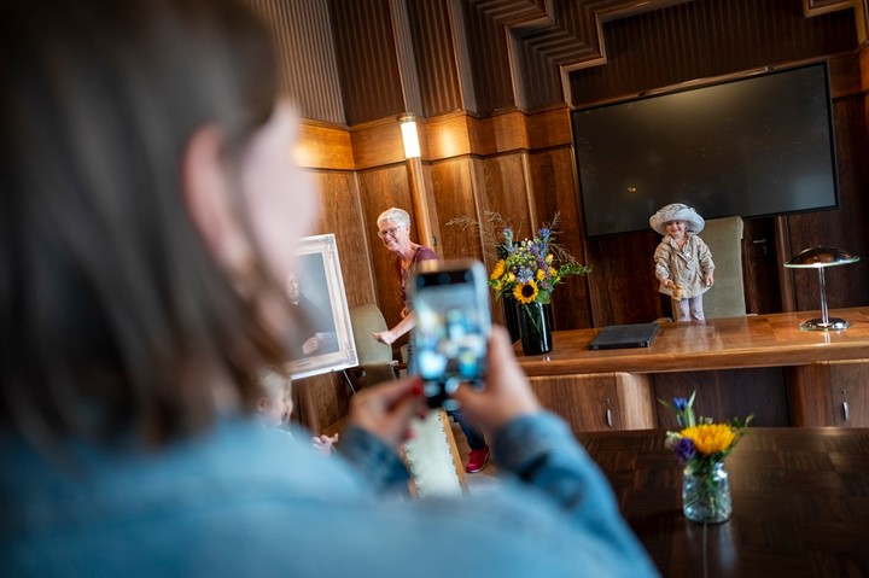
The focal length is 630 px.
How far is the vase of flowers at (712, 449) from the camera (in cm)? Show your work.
Opposite edges: (694, 390), (693, 522)
True size ~ 29.1 cm
Size in pixels = sqrt((694 - 693)**2 + (522 - 390)**2) = 132 px
Distance = focal length * true size / size in pixels = 630 * 29.1 / 132 = 138.9 cm
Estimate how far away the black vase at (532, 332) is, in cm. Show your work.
Opposite edges: (532, 302), (538, 355)
True size ~ 26.7 cm
Size in pixels = sqrt((538 - 532)**2 + (355 - 302)**2) = 53 px
Distance = focal length * true size / size in pixels = 630 * 26.7 / 53 = 317.4 cm
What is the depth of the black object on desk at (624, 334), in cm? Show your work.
Opposite edges: (592, 339), (657, 333)
True size ~ 32.5 cm
Size in pixels = sqrt((657 - 592)**2 + (339 - 333)**2) = 65 px
Distance = focal length * true size / size in pixels = 630 * 32.5 / 65 = 315.0 cm
